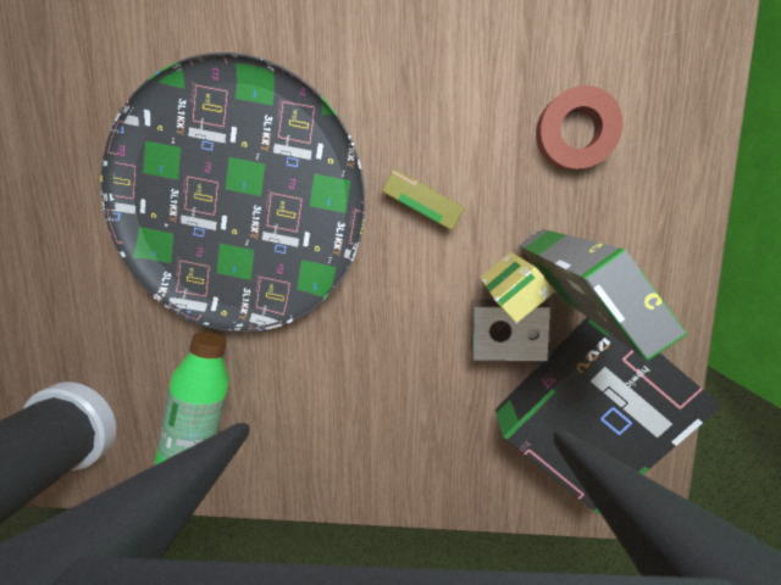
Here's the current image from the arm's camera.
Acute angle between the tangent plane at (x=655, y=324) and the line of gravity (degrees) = 90 deg
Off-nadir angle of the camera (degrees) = 13 deg
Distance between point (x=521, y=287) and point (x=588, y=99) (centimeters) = 16.5 centimetres
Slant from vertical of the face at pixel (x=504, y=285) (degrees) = 1 deg
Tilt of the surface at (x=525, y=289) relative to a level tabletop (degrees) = 0 deg
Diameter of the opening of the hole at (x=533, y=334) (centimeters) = 1.0 centimetres
